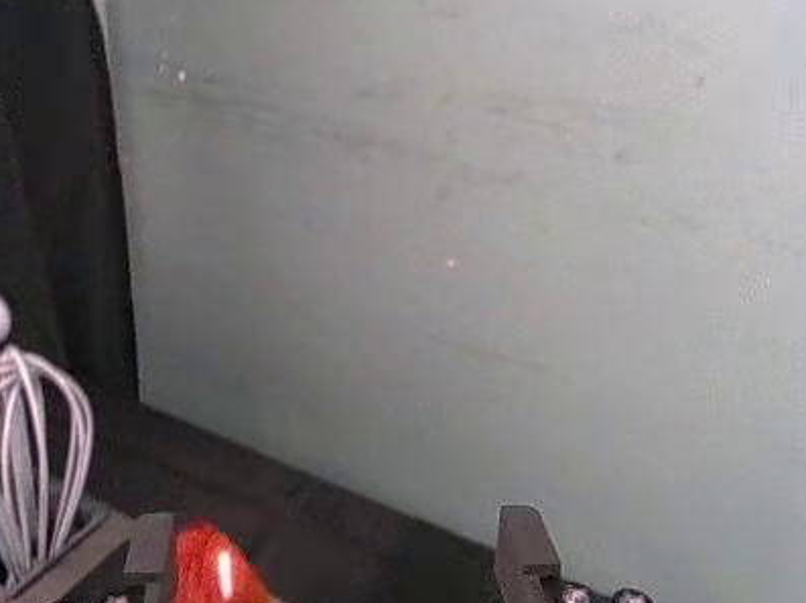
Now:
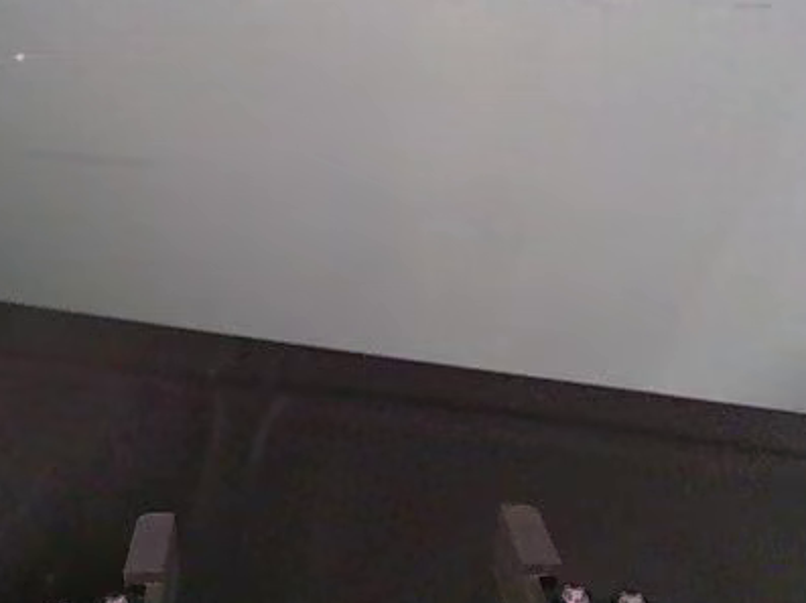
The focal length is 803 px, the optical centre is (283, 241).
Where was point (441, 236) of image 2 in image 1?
out of view
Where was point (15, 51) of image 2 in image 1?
[447, 258]
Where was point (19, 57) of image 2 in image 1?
[450, 263]
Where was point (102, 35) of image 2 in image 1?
[534, 259]
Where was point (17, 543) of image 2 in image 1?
out of view
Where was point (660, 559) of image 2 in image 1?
out of view
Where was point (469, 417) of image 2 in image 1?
out of view
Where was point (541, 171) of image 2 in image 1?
out of view
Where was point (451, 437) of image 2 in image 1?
out of view
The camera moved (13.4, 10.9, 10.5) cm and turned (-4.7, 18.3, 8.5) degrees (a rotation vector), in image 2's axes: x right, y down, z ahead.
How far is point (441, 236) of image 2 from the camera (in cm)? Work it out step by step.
In image 1: out of view, so can't triangulate
Depth by eye ≈ 69.9 cm
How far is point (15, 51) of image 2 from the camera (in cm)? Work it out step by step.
In image 1: (447, 258)
Lens distortion: small
Without the rotation = (447, 258) rotated by (4.7, -18.3, -8.5) degrees = (185, 187)
Disparity in x = 185 − 15 = 170 px
Pixels from centre = 185 − 283 = -98 px
Depth = (focal length × move right − pixels from centre × move ahead) / disparity = (803 × 13.4 − (-98) × 10.5) / 170 = (10760.2 − (-1029)) / 170 = 11789.2 / 170 = 69.3 cm
